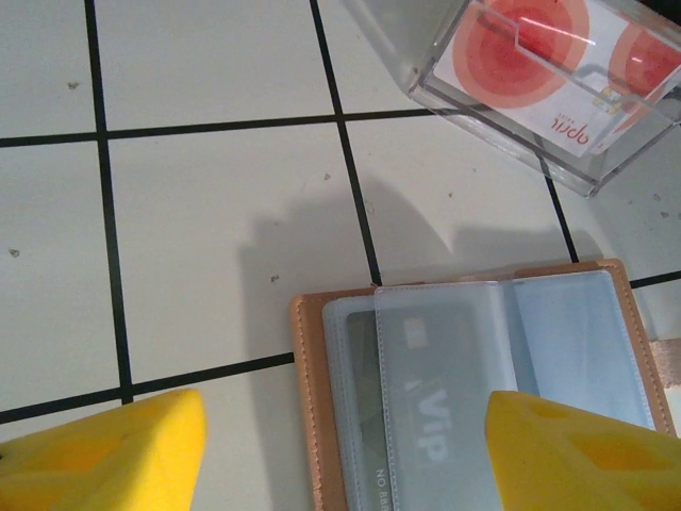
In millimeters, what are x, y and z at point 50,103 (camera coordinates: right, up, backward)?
(-115, 62, -166)

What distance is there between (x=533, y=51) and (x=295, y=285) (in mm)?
141

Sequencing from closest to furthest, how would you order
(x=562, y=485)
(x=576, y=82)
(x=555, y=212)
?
1. (x=562, y=485)
2. (x=576, y=82)
3. (x=555, y=212)

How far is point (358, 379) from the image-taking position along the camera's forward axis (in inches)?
6.04

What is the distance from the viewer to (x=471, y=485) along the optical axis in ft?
0.50

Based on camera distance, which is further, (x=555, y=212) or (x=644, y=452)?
(x=555, y=212)

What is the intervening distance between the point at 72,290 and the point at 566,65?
21.7 centimetres

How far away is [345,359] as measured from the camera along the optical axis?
15.5cm

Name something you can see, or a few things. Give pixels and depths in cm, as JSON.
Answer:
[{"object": "grey card", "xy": [426, 405], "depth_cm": 15.7}, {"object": "open card holder", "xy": [309, 405], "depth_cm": 15.3}]

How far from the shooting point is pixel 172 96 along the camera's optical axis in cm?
17.8

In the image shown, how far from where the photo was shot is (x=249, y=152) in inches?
7.03

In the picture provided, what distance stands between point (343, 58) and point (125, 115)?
0.332ft

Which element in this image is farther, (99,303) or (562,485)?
(99,303)

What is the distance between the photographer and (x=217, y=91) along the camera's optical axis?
0.599ft

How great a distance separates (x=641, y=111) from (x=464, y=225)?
90mm

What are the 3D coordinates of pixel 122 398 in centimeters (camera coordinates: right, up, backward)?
(-7.6, -4.9, -14.7)

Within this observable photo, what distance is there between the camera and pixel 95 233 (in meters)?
0.16

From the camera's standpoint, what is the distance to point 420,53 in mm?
210
